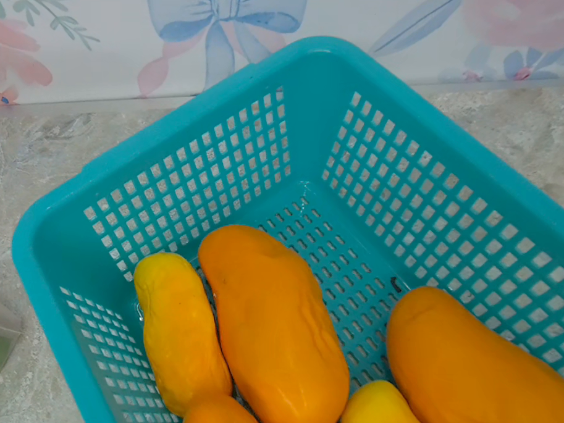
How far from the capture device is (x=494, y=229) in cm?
28.8

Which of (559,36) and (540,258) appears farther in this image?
(559,36)

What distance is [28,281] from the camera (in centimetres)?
21.8

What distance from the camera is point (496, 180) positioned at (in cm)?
27.9

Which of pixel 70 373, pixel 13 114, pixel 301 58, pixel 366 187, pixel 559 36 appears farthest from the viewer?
pixel 559 36

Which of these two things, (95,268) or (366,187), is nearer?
(95,268)

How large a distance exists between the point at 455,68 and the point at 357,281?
253 millimetres

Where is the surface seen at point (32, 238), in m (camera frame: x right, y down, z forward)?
(-0.154, 0.015, 0.235)

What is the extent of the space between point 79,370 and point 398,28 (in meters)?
0.396

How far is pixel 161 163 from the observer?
0.944ft

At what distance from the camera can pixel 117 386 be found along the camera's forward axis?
8.37 inches

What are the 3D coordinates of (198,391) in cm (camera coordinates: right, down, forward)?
(-5.4, 10.8, 24.9)

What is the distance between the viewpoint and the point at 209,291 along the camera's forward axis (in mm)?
332

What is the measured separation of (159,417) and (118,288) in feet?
0.353

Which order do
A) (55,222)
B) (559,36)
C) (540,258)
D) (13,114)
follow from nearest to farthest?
(55,222)
(540,258)
(13,114)
(559,36)

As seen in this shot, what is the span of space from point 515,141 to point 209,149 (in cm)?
28.2

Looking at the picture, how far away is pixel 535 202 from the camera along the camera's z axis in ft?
0.887

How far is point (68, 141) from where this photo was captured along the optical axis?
413mm

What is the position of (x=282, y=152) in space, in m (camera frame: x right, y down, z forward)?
(-0.003, -0.044, 0.363)

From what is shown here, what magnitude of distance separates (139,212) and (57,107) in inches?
9.24

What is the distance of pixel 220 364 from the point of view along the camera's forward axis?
10.32 inches

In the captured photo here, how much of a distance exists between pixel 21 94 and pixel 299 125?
0.328 meters

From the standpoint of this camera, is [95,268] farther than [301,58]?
No
